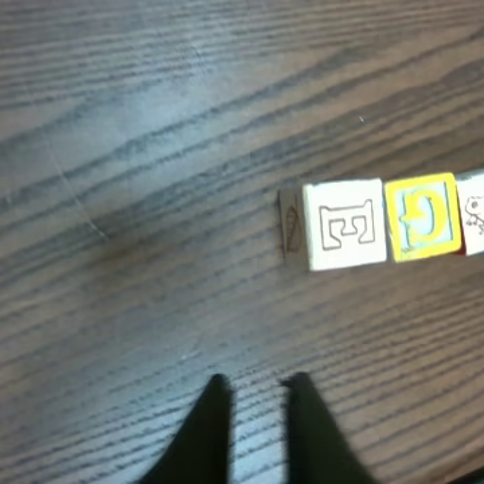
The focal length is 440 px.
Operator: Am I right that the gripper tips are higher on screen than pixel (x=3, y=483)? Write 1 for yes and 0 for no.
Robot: 1.
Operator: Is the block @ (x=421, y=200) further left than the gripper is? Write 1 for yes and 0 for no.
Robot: 0
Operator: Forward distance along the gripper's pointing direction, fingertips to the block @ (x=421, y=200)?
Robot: 0.078 meters.
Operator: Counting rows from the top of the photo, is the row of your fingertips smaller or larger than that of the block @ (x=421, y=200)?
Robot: Larger.
